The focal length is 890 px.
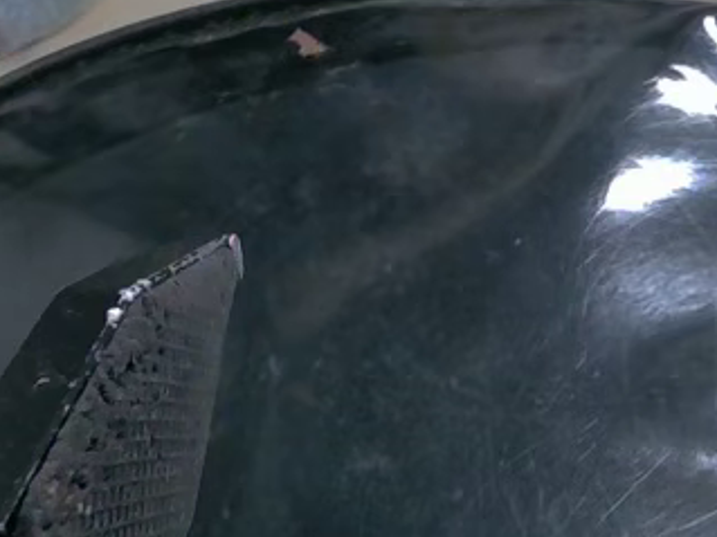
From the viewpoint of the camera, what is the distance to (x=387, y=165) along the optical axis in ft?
0.406

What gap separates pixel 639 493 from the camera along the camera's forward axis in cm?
9.2

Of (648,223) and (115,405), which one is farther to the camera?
(648,223)

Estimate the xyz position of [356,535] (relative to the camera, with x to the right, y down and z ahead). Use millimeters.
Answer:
(0, 28, 96)

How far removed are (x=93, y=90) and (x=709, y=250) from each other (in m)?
0.092

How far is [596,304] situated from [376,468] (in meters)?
0.033

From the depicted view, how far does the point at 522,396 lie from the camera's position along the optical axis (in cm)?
10.1

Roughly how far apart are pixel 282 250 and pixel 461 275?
24 mm

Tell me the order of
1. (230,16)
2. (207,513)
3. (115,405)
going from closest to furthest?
(115,405), (207,513), (230,16)

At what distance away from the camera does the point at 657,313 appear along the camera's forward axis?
0.104m

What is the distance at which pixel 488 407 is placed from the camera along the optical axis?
101 millimetres

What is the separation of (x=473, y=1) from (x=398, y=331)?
5.5cm

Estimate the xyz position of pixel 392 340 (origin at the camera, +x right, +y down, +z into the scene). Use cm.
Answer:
(0.4, 0.9, 10.8)

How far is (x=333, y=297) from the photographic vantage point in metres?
0.113

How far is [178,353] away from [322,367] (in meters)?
0.025

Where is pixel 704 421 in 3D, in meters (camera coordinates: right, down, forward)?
(0.038, 0.017, 0.096)

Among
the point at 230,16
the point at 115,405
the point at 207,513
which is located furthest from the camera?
the point at 230,16

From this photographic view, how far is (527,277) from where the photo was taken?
110 millimetres

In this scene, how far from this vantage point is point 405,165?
4.85 inches

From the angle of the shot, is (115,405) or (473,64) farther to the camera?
(473,64)

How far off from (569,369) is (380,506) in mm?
26

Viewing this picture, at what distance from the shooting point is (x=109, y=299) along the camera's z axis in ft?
0.256
